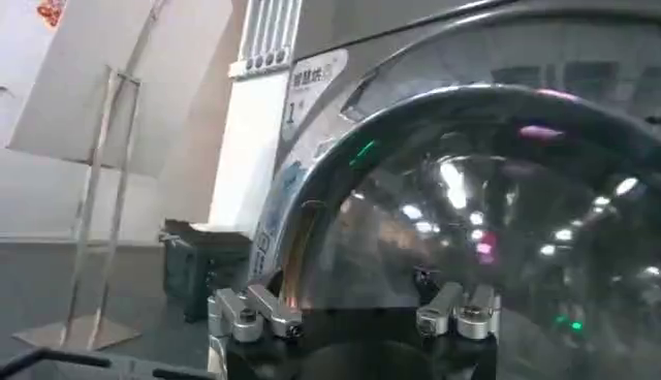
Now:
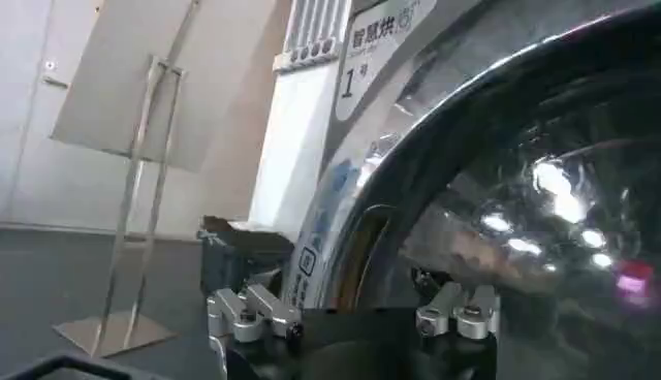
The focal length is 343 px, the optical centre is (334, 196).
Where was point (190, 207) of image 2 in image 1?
[150, 211]
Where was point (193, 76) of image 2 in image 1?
[152, 86]
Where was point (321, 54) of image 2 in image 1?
[275, 63]
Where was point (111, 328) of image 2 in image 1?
[75, 332]
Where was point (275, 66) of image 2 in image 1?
[231, 74]
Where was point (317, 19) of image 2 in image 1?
[271, 29]
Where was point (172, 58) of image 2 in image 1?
[131, 67]
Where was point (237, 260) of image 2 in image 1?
[199, 261]
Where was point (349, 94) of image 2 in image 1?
[291, 121]
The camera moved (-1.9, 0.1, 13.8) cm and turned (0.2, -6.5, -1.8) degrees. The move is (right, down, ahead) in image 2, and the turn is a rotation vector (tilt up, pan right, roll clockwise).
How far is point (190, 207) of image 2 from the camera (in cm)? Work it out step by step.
Same point in image 1: (150, 211)
Lens distortion: small
Without the rotation = (150, 211) rotated by (-0.2, 6.5, 1.8) degrees = (197, 206)
Parallax in x = 197 − 190 = 7 px, too small to triangulate
Depth ≈ 335.2 cm
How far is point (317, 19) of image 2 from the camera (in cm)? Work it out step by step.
Same point in image 1: (271, 29)
Lens distortion: small
Without the rotation = (271, 29) rotated by (-0.2, 6.5, 1.8) degrees = (316, 31)
Parallax in y = 31 − 19 = 12 px
Pixels from centre = 31 − 196 = -165 px
Depth = (focal length × move down − pixels from centre × move ahead) ÷ parallax = (343 × 0.1 − (-165) × 13.8) ÷ 12 = (34.3 − (-2277)) ÷ 12 = 2311.3 ÷ 12 = 192.6 cm
